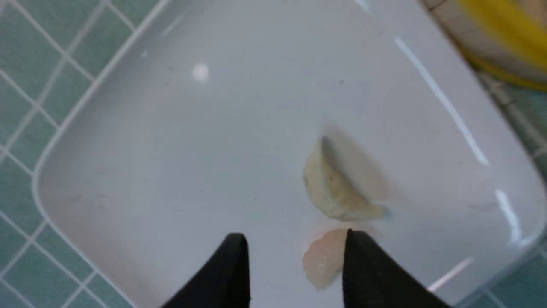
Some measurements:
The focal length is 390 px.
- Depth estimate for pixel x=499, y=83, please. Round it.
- 8 in
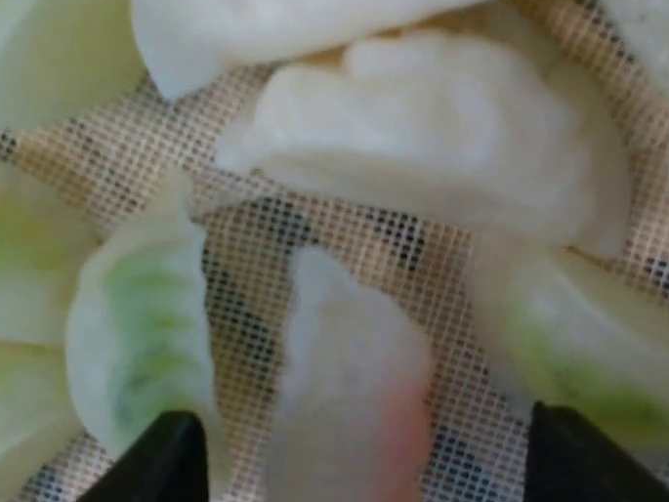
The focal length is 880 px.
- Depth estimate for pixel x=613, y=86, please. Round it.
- 5 in
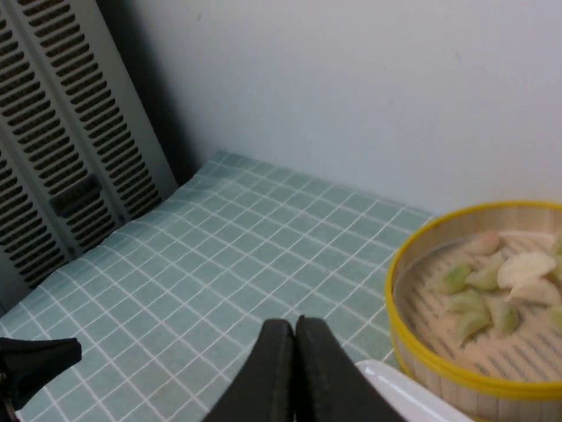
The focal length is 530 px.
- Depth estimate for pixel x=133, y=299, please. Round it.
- 28 in
